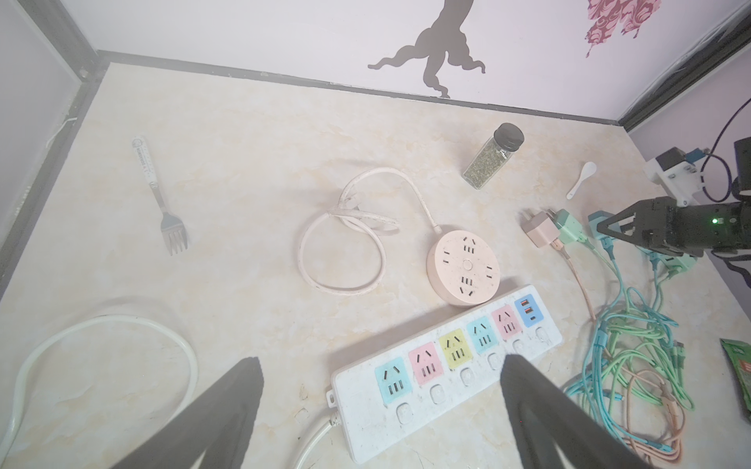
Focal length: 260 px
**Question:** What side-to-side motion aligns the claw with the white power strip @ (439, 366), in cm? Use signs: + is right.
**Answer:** 7.1

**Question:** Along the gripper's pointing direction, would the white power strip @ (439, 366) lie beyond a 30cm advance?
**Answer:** No

